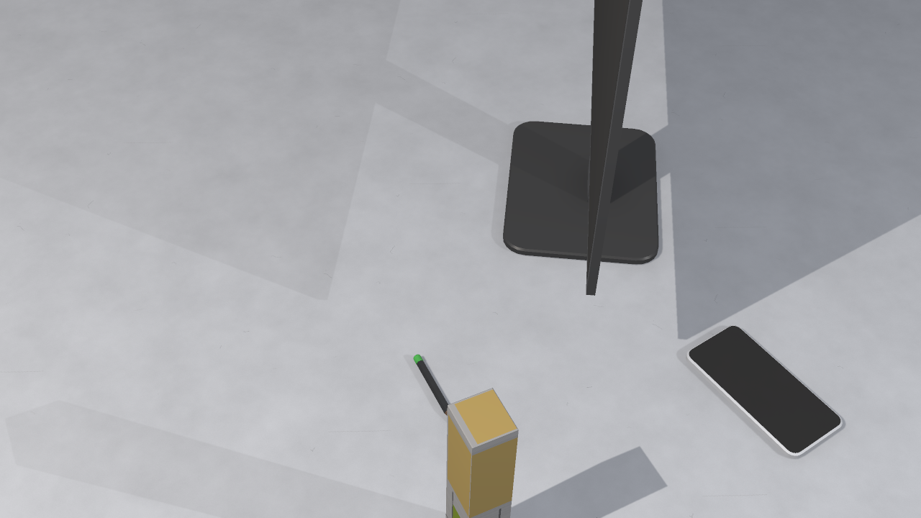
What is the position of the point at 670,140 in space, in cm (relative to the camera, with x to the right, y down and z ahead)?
(25.4, -14.3, 132.5)

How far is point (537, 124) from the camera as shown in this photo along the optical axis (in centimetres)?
132.5

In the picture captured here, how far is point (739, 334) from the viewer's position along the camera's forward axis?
1.108m

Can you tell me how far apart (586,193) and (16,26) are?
0.804m

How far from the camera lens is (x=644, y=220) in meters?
1.215

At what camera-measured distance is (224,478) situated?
3.257ft

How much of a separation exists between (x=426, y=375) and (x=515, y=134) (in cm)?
37.4

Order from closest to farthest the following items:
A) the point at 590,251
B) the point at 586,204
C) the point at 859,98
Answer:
the point at 590,251, the point at 586,204, the point at 859,98

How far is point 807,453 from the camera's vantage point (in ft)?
3.351

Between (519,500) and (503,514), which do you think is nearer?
(503,514)

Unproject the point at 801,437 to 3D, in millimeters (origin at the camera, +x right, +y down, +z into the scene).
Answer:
(318, 167, 1023)

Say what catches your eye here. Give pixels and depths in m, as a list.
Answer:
- phone (764,391): 1.059 m

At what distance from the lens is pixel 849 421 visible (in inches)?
41.23

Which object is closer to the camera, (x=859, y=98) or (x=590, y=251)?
(x=590, y=251)

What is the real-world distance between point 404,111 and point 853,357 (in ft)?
1.970

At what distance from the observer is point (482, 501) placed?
2.769ft

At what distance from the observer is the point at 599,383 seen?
3.521 feet

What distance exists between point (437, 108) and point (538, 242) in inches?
10.47
